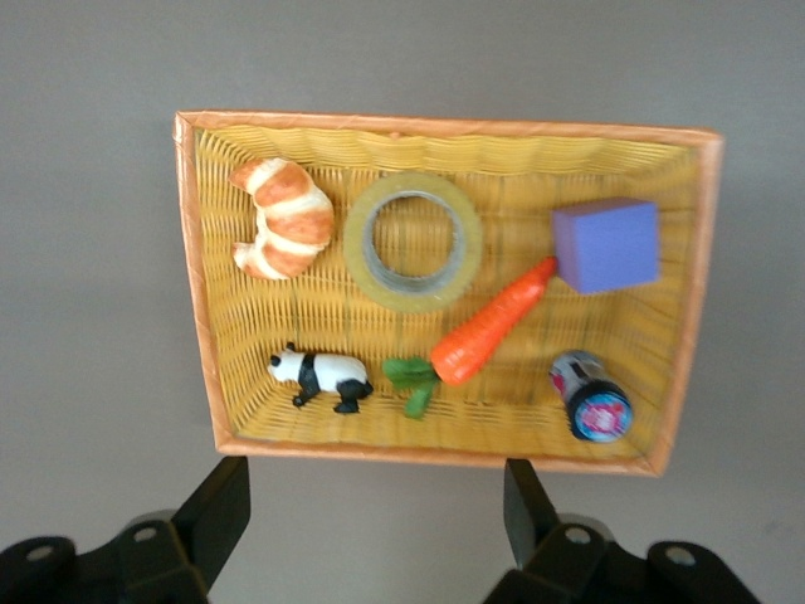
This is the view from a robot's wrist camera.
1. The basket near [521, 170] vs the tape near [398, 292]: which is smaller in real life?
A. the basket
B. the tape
B
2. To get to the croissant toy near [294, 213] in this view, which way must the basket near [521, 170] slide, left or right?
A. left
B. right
A
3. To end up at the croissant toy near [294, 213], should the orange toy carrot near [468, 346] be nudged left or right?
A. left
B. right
A
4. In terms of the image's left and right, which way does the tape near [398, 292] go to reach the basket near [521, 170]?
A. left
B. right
B
